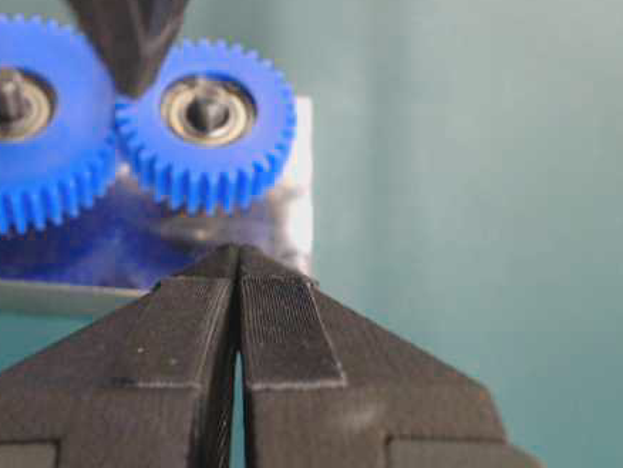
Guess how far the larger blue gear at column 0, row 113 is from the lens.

About 299 mm.

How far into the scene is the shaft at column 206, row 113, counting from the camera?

About 300 mm.

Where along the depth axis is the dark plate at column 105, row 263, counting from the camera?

326 mm, roughly.

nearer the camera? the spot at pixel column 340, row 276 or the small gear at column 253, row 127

Should be the small gear at column 253, row 127.

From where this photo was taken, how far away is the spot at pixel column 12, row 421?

It's roughly 85 mm from the lens.

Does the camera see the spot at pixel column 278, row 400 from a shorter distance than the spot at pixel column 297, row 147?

Yes.

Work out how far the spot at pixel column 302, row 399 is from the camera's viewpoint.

Approximately 89 mm.

